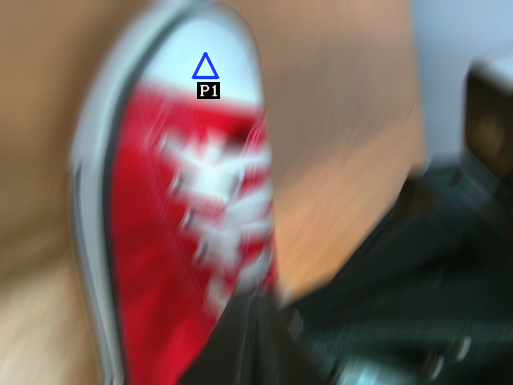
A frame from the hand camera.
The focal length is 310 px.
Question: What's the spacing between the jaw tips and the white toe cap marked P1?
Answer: The Euclidean distance from the gripper fingertips to the white toe cap marked P1 is 9.7 cm.

